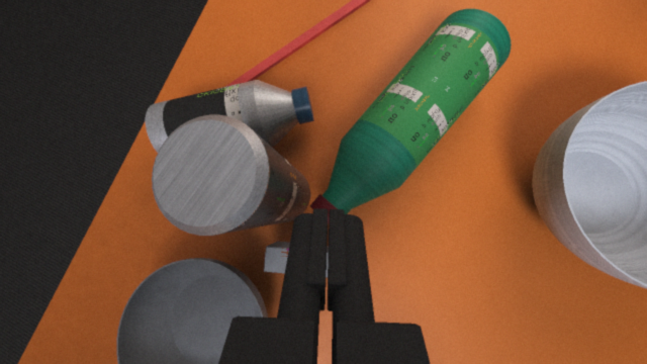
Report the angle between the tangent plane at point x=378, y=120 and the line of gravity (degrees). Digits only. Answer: 63
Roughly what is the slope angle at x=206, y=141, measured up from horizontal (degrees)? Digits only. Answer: 0
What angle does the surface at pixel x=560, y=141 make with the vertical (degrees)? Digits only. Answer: 3
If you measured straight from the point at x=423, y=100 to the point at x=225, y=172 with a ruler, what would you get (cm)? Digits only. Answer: 14.1
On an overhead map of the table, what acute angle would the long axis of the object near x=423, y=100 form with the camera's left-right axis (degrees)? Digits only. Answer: 49
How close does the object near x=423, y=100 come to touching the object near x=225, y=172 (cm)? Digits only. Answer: 0.5
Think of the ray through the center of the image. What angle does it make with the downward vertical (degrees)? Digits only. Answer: 9
